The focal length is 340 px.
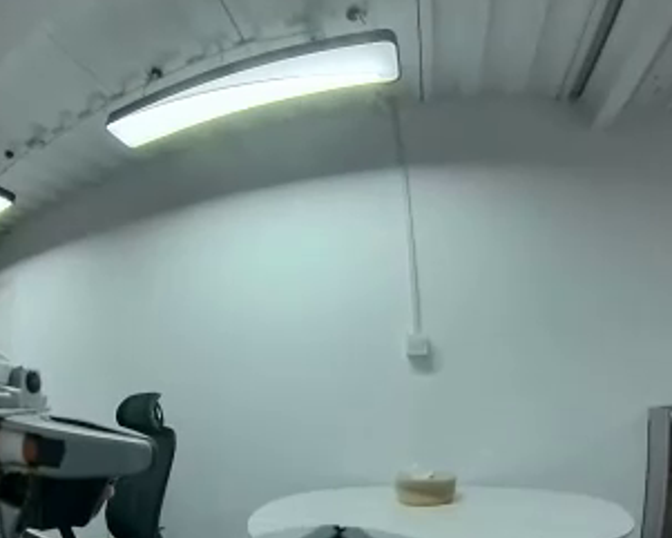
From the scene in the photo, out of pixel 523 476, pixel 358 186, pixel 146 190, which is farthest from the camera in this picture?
pixel 146 190

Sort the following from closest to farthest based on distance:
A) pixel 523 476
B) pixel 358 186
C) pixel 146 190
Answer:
pixel 523 476
pixel 358 186
pixel 146 190

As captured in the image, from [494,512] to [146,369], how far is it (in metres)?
1.772

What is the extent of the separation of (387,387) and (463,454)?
0.423m

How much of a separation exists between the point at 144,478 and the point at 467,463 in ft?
4.499

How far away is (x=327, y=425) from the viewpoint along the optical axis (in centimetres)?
132.2

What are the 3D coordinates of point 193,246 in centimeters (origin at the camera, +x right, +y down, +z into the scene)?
(-76.6, -14.2, 179.1)

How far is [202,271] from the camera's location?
172.4 centimetres

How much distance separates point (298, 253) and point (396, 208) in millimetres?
498

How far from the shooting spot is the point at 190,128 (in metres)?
1.898

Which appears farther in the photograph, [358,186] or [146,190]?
[146,190]

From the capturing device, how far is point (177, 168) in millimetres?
2017

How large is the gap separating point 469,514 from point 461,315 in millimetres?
782

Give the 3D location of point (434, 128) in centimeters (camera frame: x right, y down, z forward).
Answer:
(47.9, -71.8, 168.6)

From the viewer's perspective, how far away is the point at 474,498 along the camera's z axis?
0.958 metres

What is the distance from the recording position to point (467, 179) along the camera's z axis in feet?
5.099

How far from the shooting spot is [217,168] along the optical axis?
6.311 feet

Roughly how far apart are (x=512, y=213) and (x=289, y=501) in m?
1.534

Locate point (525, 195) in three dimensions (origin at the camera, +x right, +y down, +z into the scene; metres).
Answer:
(0.856, -0.371, 1.471)

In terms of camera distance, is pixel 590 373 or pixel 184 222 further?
pixel 184 222

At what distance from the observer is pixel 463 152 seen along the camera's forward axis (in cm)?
160.6

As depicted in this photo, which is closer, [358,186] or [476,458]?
[476,458]

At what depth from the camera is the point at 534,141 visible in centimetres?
155.2
